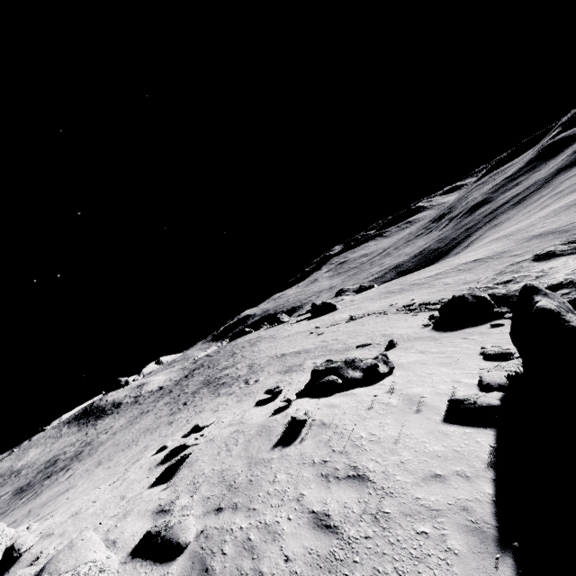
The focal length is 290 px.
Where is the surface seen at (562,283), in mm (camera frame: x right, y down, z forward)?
(16319, -294, 17094)

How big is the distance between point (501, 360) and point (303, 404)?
729 centimetres

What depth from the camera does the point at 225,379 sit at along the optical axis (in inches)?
1048

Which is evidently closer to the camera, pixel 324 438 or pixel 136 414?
pixel 324 438

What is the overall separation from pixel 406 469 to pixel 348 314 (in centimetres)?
3556

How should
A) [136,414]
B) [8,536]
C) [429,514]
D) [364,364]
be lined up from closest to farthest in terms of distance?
[429,514] → [8,536] → [364,364] → [136,414]

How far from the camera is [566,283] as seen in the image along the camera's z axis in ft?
55.5

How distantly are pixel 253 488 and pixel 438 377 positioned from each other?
667 centimetres

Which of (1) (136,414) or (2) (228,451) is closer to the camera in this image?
(2) (228,451)

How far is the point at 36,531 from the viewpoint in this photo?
22.8ft

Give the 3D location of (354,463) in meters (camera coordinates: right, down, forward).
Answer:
(1.36, 3.60, 5.92)

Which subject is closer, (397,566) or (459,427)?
(397,566)

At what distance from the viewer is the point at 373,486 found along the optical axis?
5.18 metres

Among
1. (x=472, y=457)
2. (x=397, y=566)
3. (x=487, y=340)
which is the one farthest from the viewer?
(x=487, y=340)

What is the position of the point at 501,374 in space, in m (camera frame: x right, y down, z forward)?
(5.68, 2.31, 7.66)

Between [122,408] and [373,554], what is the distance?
66.0m

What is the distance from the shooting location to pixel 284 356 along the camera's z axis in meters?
25.0

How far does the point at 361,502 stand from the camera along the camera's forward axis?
4.91m

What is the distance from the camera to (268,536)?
473 cm

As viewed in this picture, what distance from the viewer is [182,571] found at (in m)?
4.55

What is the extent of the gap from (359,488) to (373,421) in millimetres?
2235

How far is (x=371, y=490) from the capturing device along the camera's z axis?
16.7 ft

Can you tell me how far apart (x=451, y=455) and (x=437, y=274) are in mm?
47932
